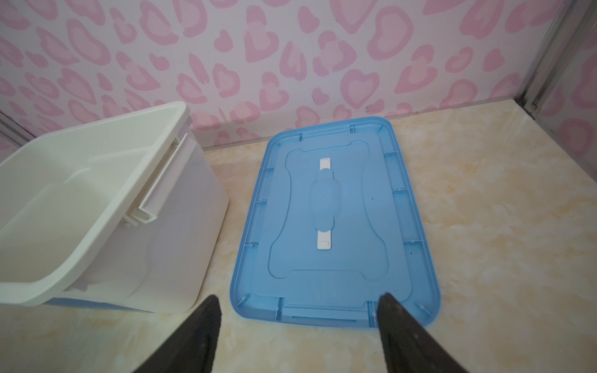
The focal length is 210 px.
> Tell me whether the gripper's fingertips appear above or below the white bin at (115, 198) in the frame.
below
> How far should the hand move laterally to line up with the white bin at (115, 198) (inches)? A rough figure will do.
6 inches left
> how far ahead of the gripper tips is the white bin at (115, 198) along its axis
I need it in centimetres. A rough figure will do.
10 centimetres
